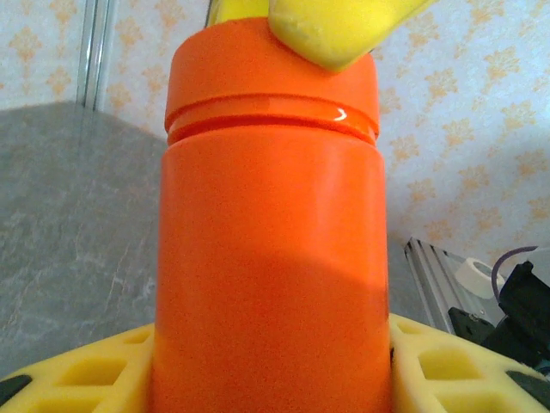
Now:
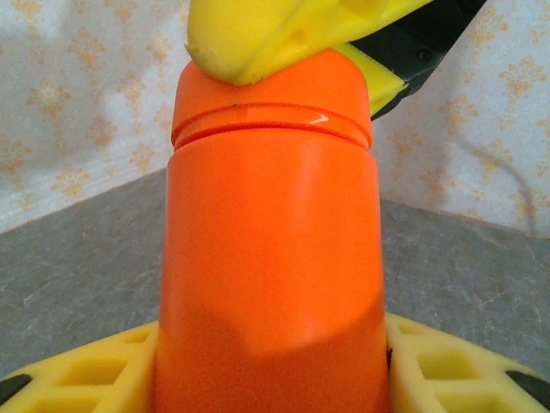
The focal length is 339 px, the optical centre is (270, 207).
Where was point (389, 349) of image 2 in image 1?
on the gripper
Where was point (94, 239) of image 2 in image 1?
out of view
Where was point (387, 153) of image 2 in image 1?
hidden
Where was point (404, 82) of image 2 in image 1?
moved
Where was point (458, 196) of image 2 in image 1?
hidden
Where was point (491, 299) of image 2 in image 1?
hidden
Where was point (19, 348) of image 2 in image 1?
out of view
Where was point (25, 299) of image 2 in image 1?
out of view
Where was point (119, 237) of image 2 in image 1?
out of view
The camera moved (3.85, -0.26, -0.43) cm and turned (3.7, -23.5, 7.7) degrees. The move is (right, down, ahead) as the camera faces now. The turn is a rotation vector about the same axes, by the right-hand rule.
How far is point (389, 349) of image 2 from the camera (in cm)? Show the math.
Match in image 1: it moves with the camera, so can't triangulate
Depth by eye ≈ 7.0 cm
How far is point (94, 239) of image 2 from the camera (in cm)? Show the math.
Match in image 1: out of view, so can't triangulate
Depth by eye ≈ 44.8 cm
